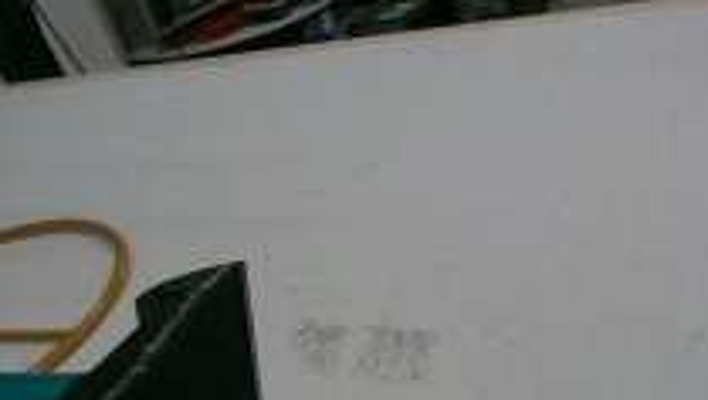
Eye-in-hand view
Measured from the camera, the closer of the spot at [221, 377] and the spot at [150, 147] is the spot at [221, 377].
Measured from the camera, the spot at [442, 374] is 205 millimetres away.
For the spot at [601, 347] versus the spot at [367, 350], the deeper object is the spot at [367, 350].
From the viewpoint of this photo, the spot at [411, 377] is 208 millimetres away.
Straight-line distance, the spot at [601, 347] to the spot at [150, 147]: 320 millimetres.
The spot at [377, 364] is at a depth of 217 millimetres.
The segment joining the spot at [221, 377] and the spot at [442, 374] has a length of 123 millimetres.
